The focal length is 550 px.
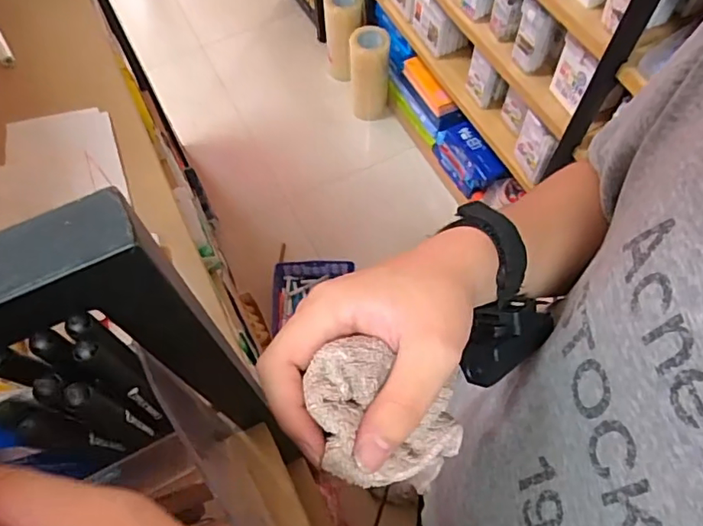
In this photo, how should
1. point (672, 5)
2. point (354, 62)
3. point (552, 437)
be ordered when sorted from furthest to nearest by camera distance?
point (354, 62) → point (672, 5) → point (552, 437)

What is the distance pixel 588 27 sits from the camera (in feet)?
3.423

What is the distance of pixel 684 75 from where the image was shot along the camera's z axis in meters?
0.297

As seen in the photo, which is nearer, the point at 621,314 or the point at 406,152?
the point at 621,314

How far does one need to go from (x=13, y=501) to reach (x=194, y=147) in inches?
70.60

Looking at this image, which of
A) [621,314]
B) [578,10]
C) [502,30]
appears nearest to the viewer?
[621,314]

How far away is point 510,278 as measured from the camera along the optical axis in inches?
13.03

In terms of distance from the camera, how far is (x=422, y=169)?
1803mm

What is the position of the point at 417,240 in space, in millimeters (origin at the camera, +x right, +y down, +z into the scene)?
(206, -71, 1719)

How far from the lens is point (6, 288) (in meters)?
0.157

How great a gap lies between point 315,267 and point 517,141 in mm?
643

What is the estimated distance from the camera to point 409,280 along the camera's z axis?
27.2cm

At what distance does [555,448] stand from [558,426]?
0.012 m

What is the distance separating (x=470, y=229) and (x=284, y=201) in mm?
1488

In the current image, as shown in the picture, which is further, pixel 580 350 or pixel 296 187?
pixel 296 187

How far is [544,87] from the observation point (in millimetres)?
1265

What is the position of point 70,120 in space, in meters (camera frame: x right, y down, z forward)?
(-0.272, -0.138, 0.527)

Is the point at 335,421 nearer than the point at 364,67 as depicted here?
Yes

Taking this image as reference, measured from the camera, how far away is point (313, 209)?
1.782 metres

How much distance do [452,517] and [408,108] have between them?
1.586 meters

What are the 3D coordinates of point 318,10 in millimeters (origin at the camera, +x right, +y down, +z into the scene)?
(-127, -950, 2081)

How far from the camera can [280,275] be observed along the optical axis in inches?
64.63

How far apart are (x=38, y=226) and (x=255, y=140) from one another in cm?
176.2
